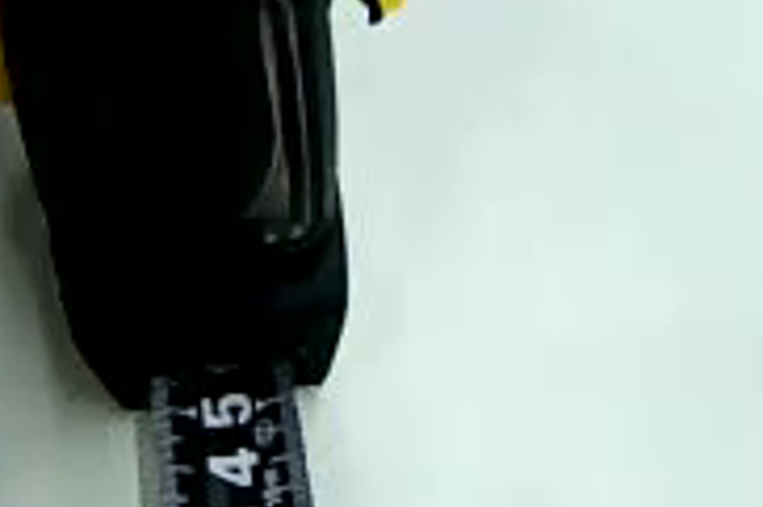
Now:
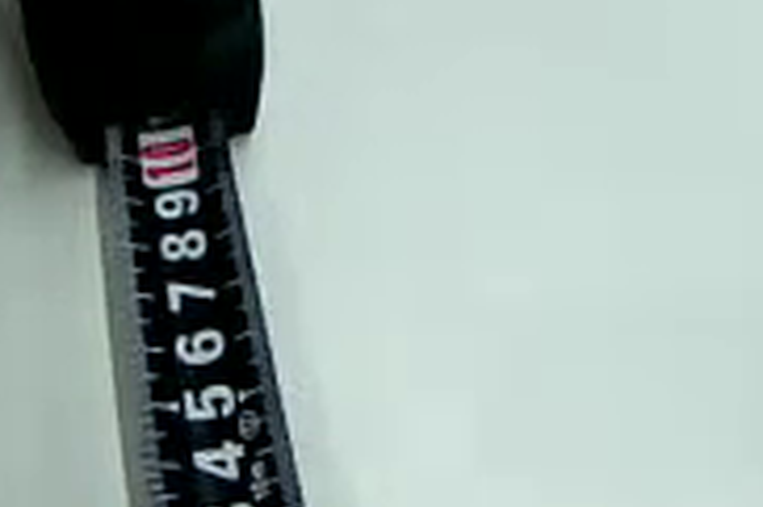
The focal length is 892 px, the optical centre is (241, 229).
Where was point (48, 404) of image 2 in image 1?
out of view
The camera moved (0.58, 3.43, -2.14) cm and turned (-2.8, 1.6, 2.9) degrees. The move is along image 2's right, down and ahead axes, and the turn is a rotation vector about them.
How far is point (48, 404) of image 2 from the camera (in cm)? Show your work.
Match in image 1: out of view, so can't triangulate
Estimated depth: about 15.4 cm
